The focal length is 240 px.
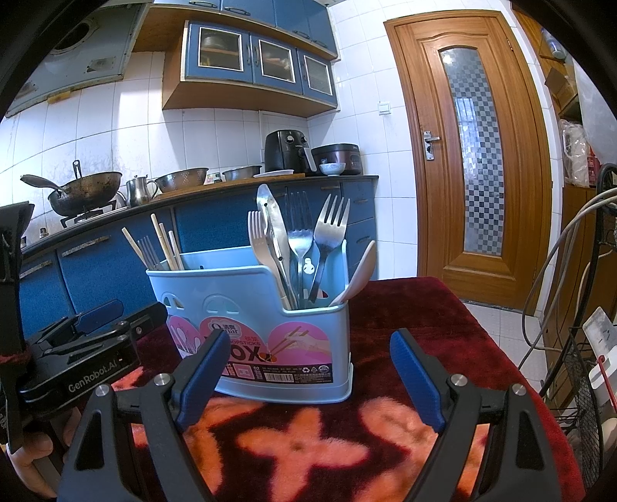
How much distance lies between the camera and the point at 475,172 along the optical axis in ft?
3.315

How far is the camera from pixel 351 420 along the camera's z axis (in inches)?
6.88

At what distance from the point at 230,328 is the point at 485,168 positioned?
4.713 feet

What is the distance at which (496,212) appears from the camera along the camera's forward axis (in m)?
1.005

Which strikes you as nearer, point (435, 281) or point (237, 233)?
point (435, 281)

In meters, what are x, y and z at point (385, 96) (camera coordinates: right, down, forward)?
(0.486, -1.098, 1.164)

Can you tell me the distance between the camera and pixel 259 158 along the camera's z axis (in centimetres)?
135.9

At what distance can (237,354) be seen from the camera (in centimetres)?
19.2

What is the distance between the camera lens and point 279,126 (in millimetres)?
1418

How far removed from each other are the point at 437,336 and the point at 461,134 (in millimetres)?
1304

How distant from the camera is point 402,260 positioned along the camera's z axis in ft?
4.990

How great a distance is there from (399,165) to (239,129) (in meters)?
1.010

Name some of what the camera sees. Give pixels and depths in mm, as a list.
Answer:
- kitchen counter [192, 192]: 612 mm
- red rug [417, 316]: 317 mm
- caddy [254, 320]: 174 mm

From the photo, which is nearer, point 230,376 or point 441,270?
point 230,376

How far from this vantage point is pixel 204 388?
0.241 ft

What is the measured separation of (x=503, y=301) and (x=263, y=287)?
154.1 centimetres

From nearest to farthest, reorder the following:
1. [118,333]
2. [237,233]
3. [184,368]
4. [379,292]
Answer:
1. [184,368]
2. [118,333]
3. [379,292]
4. [237,233]

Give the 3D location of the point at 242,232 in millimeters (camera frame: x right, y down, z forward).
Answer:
(-232, -125, 792)
